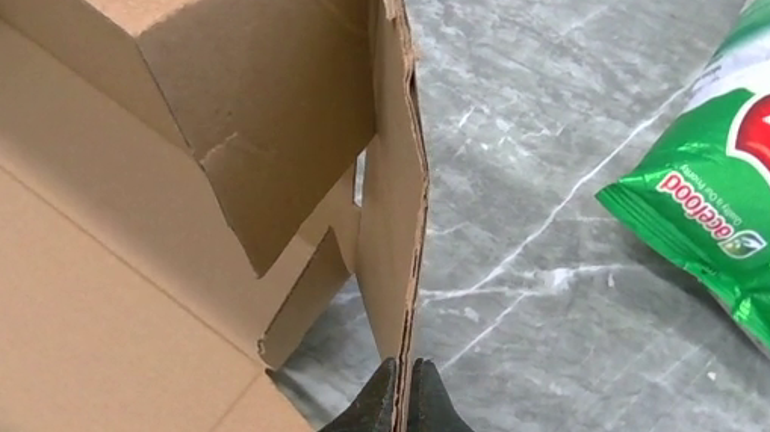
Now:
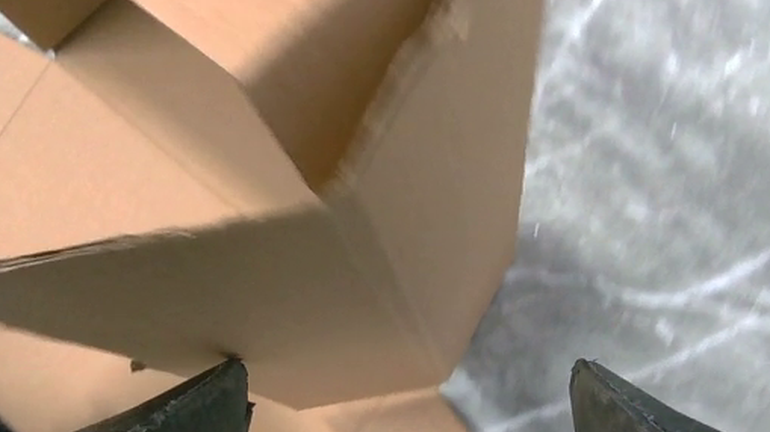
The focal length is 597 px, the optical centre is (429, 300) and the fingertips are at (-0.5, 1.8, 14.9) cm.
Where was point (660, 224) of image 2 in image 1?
[446, 238]
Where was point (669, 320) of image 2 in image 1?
[472, 307]
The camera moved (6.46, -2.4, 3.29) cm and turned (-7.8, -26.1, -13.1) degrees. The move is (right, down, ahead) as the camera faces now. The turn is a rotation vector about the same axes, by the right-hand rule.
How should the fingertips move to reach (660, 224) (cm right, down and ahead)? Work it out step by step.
In image 1: (446, 238)
Lens distortion: small
With the camera's turn undone = (446, 238) rotated by (7.8, 26.1, 13.1) degrees = (773, 180)
Parallax in x = 773 - 660 = 113 px
Pixels from centre = 773 - 429 = 344 px
Depth = (focal length * move right - pixels from centre * move ahead) / parallax = (597 * 6.46 - 344 * 3.29) / 113 = (3856.62 - 1131.76) / 113 = 2724.86 / 113 = 24.1 cm
Right of the camera = (x - centre x) * depth / focal length = (660 - 429) * 24.1 / 597 = 9.3 cm
Down from the camera = (y - centre y) * depth / focal length = (224 - 300) * 24.1 / 597 = -3.1 cm
Offset = (right, down, depth) - fingertips = (9.3, -3.1, 24.1) - (-0.5, 1.8, 14.9) = (9.8, -4.9, 9.2) cm
Is that point where the fingertips would close? no
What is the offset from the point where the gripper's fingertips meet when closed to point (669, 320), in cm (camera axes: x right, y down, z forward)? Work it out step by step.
In image 1: (472, 307)
Lens distortion: small
With the camera's turn undone = (472, 307) rotated by (7.8, 26.1, 13.1) degrees = (783, 265)
Parallax in x = 783 - 669 = 114 px
Pixels from centre = 783 - 429 = 354 px
Depth = (focal length * move right - pixels from centre * move ahead) / parallax = (597 * 6.46 - 354 * 3.29) / 114 = (3856.62 - 1164.66) / 114 = 2691.96 / 114 = 23.6 cm
Right of the camera = (x - centre x) * depth / focal length = (669 - 429) * 23.6 / 597 = 9.5 cm
Down from the camera = (y - centre y) * depth / focal length = (320 - 300) * 23.6 / 597 = 0.8 cm
Offset = (right, down, depth) - fingertips = (9.5, 0.8, 23.6) - (-0.5, 1.8, 14.9) = (10.0, -1.0, 8.7) cm
Is that point where the fingertips would close? no
